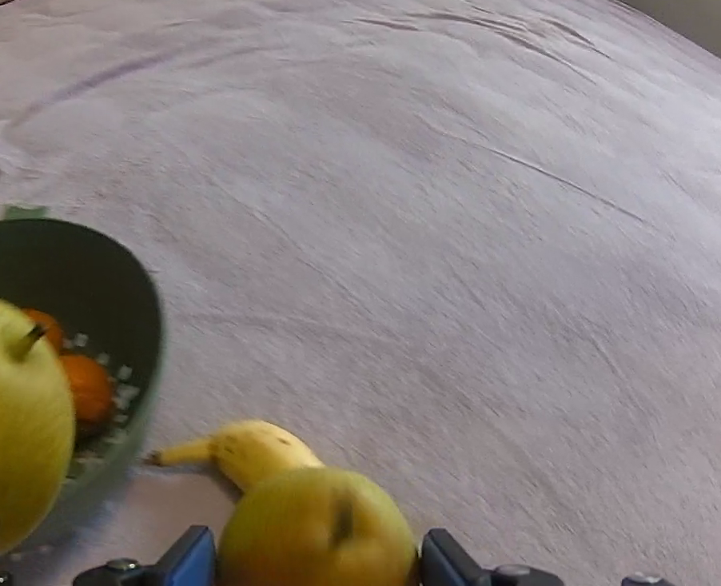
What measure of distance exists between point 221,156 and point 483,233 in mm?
232

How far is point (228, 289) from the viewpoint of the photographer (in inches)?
15.56

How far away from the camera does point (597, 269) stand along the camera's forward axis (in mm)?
467

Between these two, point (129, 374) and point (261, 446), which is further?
point (129, 374)

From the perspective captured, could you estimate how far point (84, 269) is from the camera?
317mm

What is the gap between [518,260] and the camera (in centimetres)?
46.0

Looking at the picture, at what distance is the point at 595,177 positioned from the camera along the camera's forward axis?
1.891 ft

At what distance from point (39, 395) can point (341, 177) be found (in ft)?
1.363

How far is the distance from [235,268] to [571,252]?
27.0cm

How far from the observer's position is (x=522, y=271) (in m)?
0.450

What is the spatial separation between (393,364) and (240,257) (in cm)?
13.6

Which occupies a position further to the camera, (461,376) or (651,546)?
(461,376)

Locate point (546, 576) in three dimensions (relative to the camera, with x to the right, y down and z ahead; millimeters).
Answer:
(34, 49, 94)

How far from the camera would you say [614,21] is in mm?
1089

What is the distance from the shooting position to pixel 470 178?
0.535m

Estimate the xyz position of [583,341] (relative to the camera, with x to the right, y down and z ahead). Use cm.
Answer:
(15.8, 3.0, 40.4)

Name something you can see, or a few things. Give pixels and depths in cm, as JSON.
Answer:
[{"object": "green bowl", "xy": [137, 308], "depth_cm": 29.5}]

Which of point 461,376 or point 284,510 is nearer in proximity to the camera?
point 284,510
